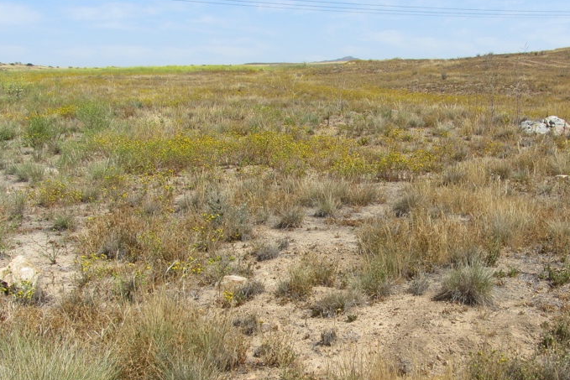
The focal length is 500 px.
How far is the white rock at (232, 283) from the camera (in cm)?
548.0
